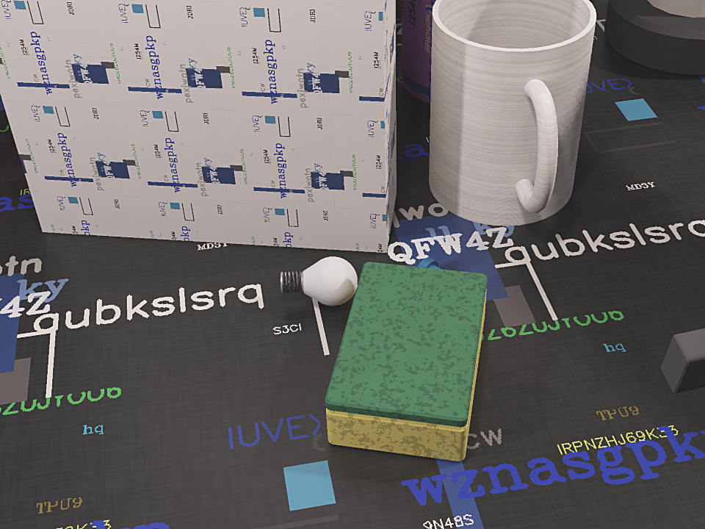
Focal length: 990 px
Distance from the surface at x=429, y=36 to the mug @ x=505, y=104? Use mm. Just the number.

135

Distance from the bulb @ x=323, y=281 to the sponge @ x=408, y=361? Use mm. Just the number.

79

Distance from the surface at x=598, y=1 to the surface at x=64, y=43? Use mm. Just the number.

455

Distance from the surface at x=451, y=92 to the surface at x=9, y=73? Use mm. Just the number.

232

